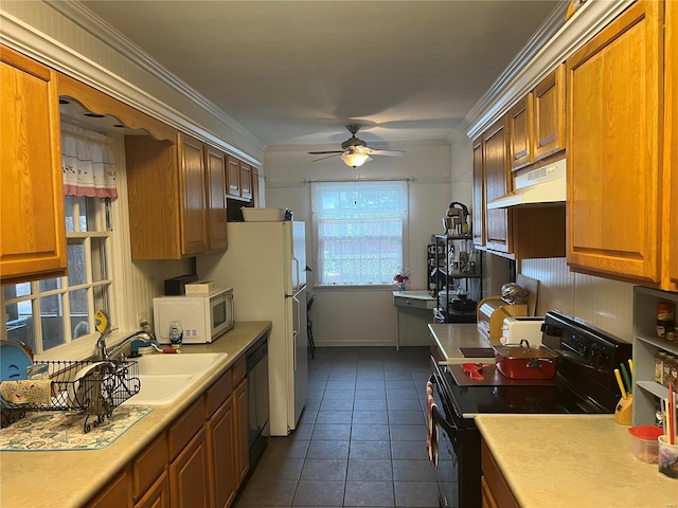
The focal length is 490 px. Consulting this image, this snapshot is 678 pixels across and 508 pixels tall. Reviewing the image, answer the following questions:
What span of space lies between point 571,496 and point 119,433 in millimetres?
1428

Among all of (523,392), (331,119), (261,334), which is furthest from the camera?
(331,119)

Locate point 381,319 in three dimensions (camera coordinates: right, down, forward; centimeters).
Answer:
(56, 84, 632)

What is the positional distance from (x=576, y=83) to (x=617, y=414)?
119cm

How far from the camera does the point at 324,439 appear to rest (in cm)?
364

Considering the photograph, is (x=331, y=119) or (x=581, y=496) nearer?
(x=581, y=496)

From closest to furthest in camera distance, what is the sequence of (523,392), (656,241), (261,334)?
(656,241) → (523,392) → (261,334)

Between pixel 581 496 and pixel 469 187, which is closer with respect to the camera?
pixel 581 496

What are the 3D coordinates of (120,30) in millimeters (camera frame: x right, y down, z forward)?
(-1119, -1147, 2494)

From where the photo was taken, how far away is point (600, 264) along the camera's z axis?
1495 millimetres

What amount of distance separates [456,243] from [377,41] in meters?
2.93

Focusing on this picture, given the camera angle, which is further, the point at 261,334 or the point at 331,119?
the point at 331,119

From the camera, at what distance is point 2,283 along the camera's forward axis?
56.9 inches

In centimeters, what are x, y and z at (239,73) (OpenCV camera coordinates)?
(-65, -119, 320)

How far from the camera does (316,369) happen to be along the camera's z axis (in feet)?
17.8

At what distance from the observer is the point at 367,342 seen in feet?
20.9

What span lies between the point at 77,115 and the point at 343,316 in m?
4.51

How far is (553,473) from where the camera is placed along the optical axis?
141cm

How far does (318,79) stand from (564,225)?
1.89 metres

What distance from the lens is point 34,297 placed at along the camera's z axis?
2162 millimetres

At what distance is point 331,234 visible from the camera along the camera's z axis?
6.29 metres

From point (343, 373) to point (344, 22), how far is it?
147 inches

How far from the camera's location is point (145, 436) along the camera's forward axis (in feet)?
5.49
